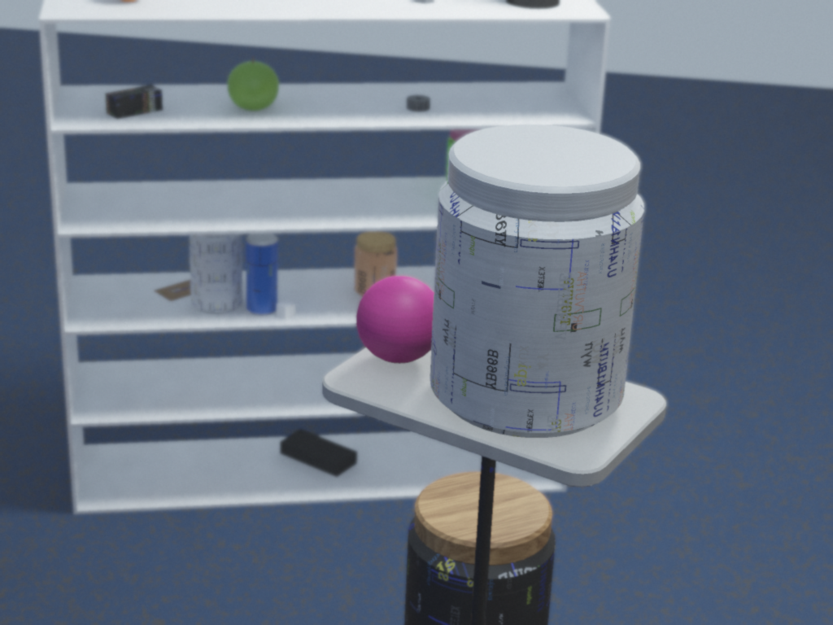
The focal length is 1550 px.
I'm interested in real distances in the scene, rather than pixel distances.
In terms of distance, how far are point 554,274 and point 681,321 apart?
113.07 inches

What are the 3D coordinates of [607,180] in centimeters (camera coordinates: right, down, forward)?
(7.5, -5.2, 61.0)

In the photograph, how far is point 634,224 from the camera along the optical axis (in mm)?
624

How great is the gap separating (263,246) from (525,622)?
1.712 m

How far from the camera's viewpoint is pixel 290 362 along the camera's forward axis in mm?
2808

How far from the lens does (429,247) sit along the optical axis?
375.5cm

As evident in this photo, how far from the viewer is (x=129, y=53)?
5.128 meters

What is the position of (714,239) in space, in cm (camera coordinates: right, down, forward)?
(74.6, -18.2, 386.8)

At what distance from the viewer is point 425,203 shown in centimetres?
260.5

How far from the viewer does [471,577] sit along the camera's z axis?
2.776 ft

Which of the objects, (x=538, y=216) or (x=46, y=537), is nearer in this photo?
(x=538, y=216)

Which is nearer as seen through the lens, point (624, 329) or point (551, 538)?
point (624, 329)

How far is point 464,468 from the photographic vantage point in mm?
2828

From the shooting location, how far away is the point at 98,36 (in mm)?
5296

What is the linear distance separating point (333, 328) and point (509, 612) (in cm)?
249.5

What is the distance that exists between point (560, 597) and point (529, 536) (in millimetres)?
1686

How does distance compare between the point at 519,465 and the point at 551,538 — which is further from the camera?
the point at 551,538

